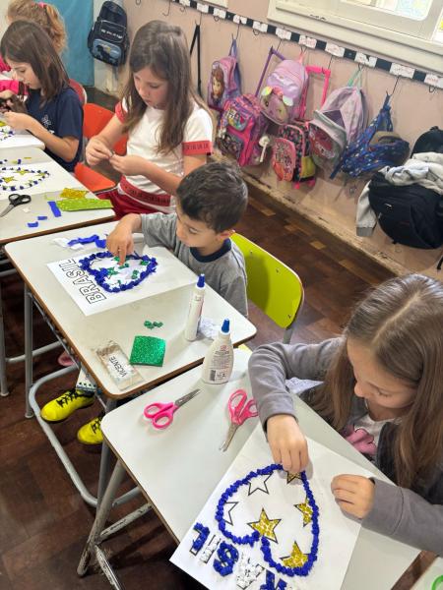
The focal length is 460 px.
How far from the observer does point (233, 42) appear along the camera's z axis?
133 inches

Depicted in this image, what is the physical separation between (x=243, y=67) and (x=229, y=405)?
308cm

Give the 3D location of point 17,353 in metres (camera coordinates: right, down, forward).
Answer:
(-0.84, 0.24, 1.87)

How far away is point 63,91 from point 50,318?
1.38m

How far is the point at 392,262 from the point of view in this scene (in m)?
2.91

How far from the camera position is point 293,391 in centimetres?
106

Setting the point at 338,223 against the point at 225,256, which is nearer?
the point at 225,256

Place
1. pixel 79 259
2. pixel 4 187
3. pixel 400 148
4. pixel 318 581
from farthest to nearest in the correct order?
pixel 400 148 → pixel 4 187 → pixel 79 259 → pixel 318 581

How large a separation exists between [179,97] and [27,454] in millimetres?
1345

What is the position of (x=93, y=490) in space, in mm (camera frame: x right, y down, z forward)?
(-412, 627, 1462)

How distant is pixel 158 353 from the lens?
3.43ft

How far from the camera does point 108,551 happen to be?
4.35 feet

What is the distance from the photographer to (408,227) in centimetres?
241

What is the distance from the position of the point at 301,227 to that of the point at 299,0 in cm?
144

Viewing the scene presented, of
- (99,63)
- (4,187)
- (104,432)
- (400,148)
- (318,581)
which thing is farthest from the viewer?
(99,63)

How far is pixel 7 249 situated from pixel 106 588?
976 mm

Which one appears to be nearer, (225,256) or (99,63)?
(225,256)

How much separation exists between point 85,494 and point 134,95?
4.66 feet

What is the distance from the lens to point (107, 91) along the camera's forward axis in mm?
4824

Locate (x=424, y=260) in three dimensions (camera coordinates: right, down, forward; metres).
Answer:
(1.21, -0.21, 2.71)

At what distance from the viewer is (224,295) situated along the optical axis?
140 centimetres

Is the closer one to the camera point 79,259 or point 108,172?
point 79,259

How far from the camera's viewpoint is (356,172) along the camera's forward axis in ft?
8.76
